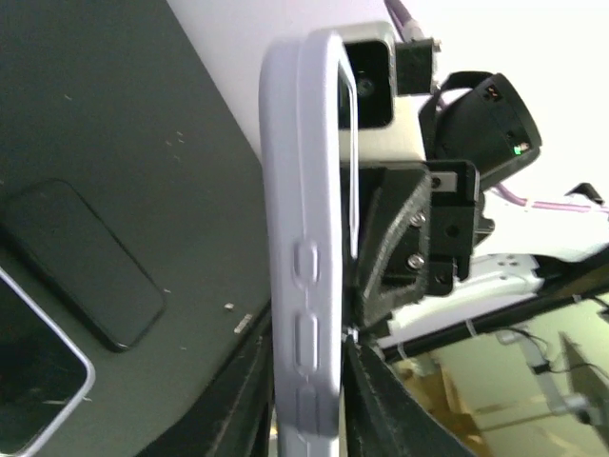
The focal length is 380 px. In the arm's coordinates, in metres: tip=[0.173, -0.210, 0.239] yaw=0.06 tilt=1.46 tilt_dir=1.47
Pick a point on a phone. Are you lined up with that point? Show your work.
Phone: at (307, 73)
Spot straight below the gripper: left of the image
Error right in the image ≈ -0.057 m (as if seen from straight overhead; perspective puts the point's pixel right of the landing spot)
Error up in the image ≈ 0.003 m
Image right, in the arm's axes = (cos(yaw), sin(yaw)) = (cos(0.06), sin(0.06)) = (0.998, 0.060)
Image up, in the arm's axes = (-sin(yaw), cos(yaw)) = (-0.060, 0.998)
Move = error right × image right + error up × image up = -0.057 × (0.998, 0.060) + 0.003 × (-0.060, 0.998) = (-0.057, 0.000) m
Goal = tip + move = (0.173, -0.210) + (-0.057, 0.000) = (0.116, -0.210) m
Distance to move = √((-0.057)² + 0.000²) = 0.057 m
Lined up (within 0.02 m)? 0.057 ≥ 0.02, so no
